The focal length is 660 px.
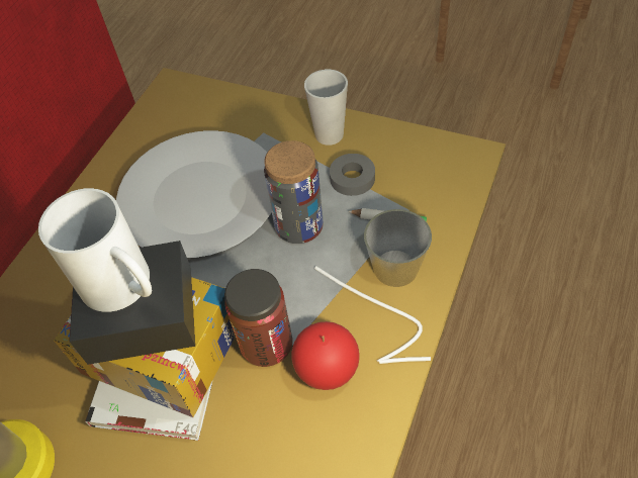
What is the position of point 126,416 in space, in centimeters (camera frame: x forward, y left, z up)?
(80.2, 23.5, -21.8)

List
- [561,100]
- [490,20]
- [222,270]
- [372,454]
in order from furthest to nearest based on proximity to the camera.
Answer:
[490,20] → [561,100] → [222,270] → [372,454]

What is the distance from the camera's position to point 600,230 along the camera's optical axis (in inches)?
71.63

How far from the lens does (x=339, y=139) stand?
107.5 centimetres

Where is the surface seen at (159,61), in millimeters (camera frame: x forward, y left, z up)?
(2371, 575, 640)

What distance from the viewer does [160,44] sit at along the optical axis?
95.50 inches

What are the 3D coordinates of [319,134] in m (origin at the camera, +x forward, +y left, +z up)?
(1.062, 0.000, 0.166)

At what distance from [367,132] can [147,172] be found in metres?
0.360

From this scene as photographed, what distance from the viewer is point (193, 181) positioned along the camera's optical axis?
1.041 metres

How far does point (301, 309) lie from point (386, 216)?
0.556ft

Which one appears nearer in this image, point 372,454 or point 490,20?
point 372,454

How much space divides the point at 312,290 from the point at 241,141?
297 mm

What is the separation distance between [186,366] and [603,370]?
118.9cm

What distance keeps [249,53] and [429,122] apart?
714 mm

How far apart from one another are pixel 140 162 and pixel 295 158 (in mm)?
321

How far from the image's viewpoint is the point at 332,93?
1050mm

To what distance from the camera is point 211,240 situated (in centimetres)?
96.2

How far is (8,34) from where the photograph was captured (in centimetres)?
99.8

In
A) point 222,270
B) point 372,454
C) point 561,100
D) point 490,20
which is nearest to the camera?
point 372,454

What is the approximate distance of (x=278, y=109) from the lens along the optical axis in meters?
1.132

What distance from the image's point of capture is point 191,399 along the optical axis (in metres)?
0.775

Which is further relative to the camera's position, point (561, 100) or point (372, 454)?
point (561, 100)
